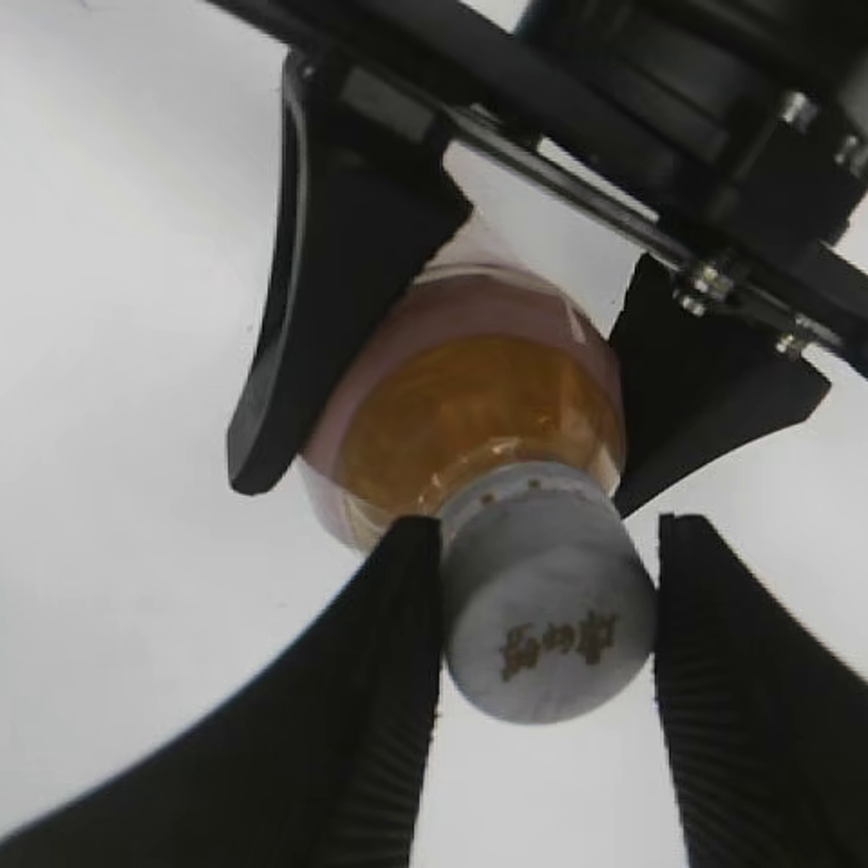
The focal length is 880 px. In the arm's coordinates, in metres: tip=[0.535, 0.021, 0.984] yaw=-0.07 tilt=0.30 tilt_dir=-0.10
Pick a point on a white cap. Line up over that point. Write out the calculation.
White cap: pixel (548, 613)
Going straight down, the gripper lands at: (552, 587)
Gap right in the image ≈ -0.002 m
Gap up in the image ≈ 0.001 m
Image right, in the arm's axes = (cos(yaw), sin(yaw)) = (cos(-0.07), sin(-0.07)) = (0.998, -0.070)
Image up, in the arm's axes = (-sin(yaw), cos(yaw)) = (0.070, 0.998)
Move = gap right × image right + gap up × image up = -0.002 × (0.998, -0.070) + 0.001 × (0.070, 0.998) = (-0.002, 0.001) m
Target = tip + move = (0.535, 0.021) + (-0.002, 0.001) = (0.533, 0.022) m
Distance to move = √((-0.002)² + 0.001²) = 0.002 m
Lined up before the move (within 0.02 m)? 0.002 < 0.02, so yes
